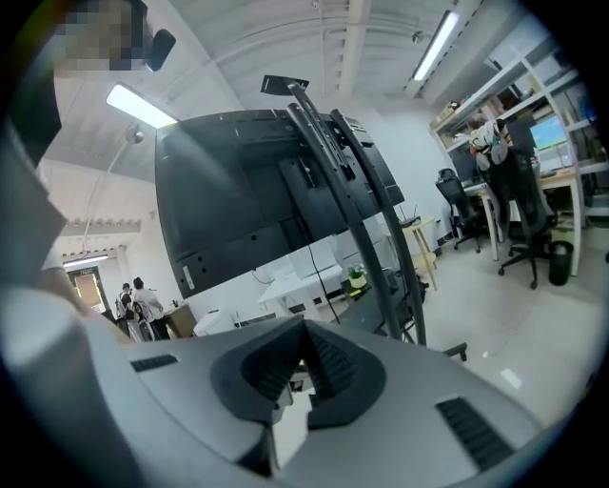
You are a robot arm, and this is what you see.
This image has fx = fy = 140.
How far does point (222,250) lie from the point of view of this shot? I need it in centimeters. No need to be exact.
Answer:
34 cm
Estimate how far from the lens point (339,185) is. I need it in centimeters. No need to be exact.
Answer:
41 cm
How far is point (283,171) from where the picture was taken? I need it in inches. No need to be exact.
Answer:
18 in
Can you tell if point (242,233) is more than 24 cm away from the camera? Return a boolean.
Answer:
True
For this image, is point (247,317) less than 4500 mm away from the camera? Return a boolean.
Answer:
True
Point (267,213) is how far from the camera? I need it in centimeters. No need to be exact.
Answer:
43 cm
